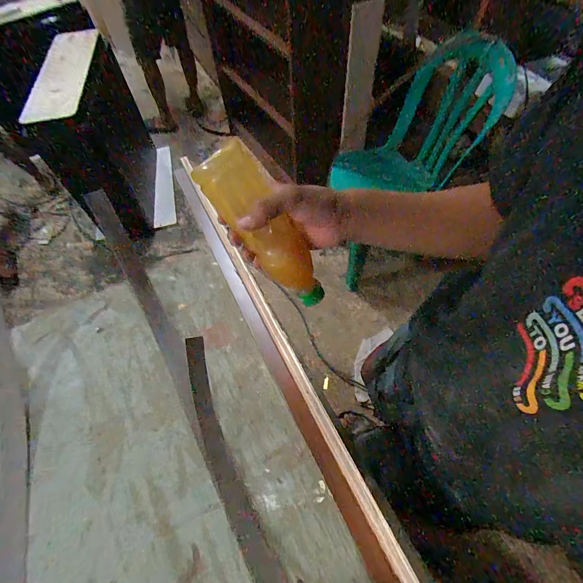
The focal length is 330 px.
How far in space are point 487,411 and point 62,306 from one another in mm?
740

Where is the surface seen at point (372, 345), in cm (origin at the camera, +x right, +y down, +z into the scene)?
(35.0, 23.1, 142.2)

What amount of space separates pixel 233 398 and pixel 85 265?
38.0 centimetres

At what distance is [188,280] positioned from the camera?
0.666m

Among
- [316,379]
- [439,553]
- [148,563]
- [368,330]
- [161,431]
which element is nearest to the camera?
[439,553]

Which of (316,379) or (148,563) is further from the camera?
(316,379)

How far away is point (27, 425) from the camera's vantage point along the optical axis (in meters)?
0.521

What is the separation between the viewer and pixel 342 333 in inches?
61.39

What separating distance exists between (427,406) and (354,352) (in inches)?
40.53

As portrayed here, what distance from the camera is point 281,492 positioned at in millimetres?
461

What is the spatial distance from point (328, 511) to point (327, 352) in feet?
3.583

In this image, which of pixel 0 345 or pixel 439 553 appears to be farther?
pixel 0 345

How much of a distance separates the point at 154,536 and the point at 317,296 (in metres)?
0.392

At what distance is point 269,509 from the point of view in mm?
452

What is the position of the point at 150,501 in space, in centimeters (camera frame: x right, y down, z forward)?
(-20.0, 29.7, 46.8)

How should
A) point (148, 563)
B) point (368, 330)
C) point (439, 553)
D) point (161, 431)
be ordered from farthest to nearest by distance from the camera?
point (368, 330), point (161, 431), point (148, 563), point (439, 553)

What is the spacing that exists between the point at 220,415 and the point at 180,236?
36.3 cm

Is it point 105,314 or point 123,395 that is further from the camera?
point 105,314

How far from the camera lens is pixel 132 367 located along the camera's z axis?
22.75 inches

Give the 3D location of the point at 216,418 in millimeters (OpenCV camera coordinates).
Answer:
(-118, 198, 516)

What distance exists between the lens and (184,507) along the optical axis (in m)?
0.460

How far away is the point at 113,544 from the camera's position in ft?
1.449

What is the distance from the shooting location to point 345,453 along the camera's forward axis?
1.452 ft
